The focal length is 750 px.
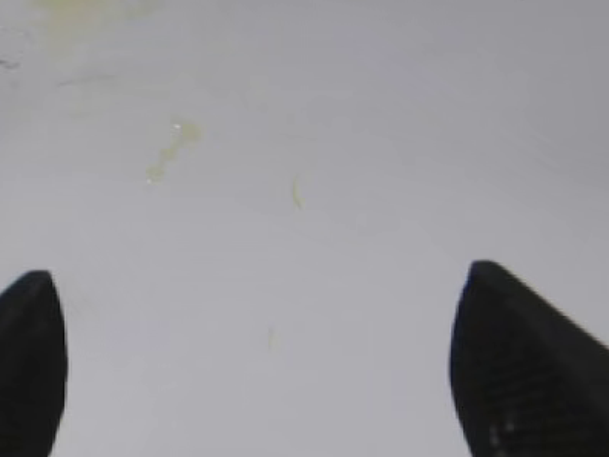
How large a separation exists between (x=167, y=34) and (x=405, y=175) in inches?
6.68

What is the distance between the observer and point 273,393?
12.92 inches

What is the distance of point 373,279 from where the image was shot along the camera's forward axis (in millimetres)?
362

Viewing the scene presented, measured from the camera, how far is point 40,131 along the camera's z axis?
39.8 centimetres

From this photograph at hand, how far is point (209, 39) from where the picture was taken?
1.461ft

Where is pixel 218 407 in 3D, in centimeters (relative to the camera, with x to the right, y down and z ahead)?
(-3.6, 7.5, 32.3)

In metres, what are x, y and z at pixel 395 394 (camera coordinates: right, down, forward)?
(0.038, 0.071, 0.332)

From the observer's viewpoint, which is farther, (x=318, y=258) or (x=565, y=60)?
(x=565, y=60)

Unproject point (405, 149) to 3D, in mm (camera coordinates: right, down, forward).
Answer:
(55, -43, 407)

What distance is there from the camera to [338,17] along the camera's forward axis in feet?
1.52

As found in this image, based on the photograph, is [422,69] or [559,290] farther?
[422,69]

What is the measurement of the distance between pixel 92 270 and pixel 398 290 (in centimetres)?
14.4

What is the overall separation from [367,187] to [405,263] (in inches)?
1.85

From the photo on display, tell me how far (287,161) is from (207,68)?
0.272 feet

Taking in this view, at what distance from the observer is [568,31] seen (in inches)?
18.43

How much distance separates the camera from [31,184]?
0.38m

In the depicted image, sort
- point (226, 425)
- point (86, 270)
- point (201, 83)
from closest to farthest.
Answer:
1. point (226, 425)
2. point (86, 270)
3. point (201, 83)

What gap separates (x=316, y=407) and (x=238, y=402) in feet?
0.11

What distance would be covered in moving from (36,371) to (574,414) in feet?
0.23

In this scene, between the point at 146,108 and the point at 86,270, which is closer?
the point at 86,270

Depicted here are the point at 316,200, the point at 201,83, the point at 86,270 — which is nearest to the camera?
the point at 86,270

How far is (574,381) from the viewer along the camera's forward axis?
88 millimetres

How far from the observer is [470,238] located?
0.38 meters
